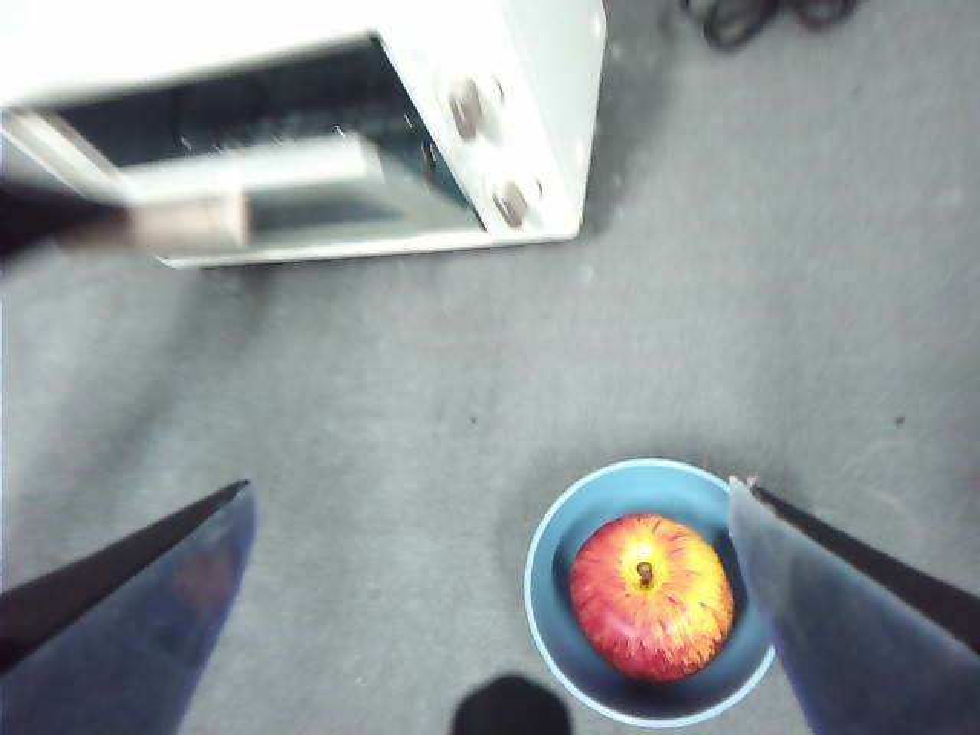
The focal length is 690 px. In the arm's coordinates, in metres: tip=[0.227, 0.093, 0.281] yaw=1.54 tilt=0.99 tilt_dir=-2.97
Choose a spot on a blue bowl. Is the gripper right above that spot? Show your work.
Blue bowl: pixel (679, 490)
Where the gripper would land: (643, 691)
Offset right in the image: about 0.029 m
Offset up in the image: about 0.091 m
Image right, in the arm's axes = (cos(yaw), sin(yaw)) = (cos(1.54), sin(1.54)) = (0.031, 1.000)
Image up, in the arm's axes = (-sin(yaw), cos(yaw)) = (-1.000, 0.031)
Move = offset right * image right + offset up * image up = 0.029 * (0.031, 1.000) + 0.091 * (-1.000, 0.031) = (-0.090, 0.032) m
Goal = tip + move = (0.227, 0.093) + (-0.090, 0.032) = (0.137, 0.125) m
Length of the move = sqrt((-0.090)^2 + 0.032^2) = 0.096 m
Lined up (within 0.02 m)? 0.096 >= 0.02, so no
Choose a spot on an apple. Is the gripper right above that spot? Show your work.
Apple: pixel (651, 590)
Where the gripper would land: (643, 691)
Offset right in the image: about 0.012 m
Offset up in the image: about 0.035 m
Image right, in the arm's axes = (cos(yaw), sin(yaw)) = (cos(1.54), sin(1.54)) = (0.031, 1.000)
Image up, in the arm's axes = (-sin(yaw), cos(yaw)) = (-1.000, 0.031)
Move = offset right * image right + offset up * image up = 0.012 * (0.031, 1.000) + 0.035 * (-1.000, 0.031) = (-0.035, 0.013) m
Goal = tip + move = (0.227, 0.093) + (-0.035, 0.013) = (0.192, 0.106) m
Length of the move = sqrt((-0.035)^2 + 0.013^2) = 0.037 m
Lined up (within 0.02 m)? 0.037 >= 0.02, so no
